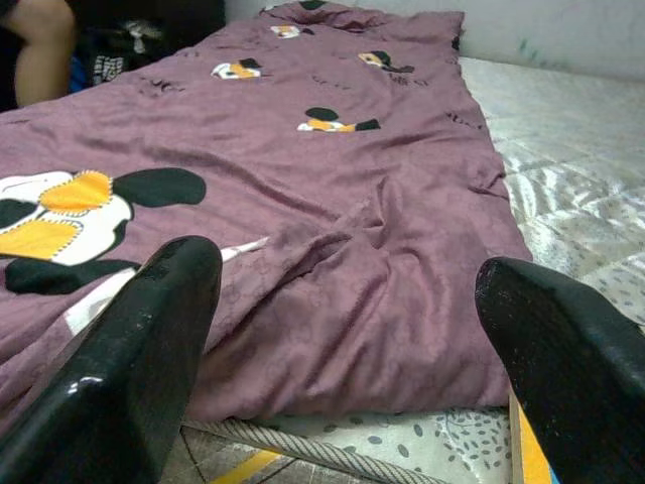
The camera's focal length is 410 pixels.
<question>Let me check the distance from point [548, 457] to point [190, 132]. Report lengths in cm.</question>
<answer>57.1</answer>
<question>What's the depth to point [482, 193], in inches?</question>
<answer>19.2</answer>
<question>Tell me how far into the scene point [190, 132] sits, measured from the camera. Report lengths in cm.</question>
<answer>56.4</answer>
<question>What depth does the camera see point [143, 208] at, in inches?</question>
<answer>16.2</answer>
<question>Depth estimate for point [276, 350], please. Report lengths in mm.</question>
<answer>238</answer>
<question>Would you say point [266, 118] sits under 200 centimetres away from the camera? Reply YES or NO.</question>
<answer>YES.</answer>
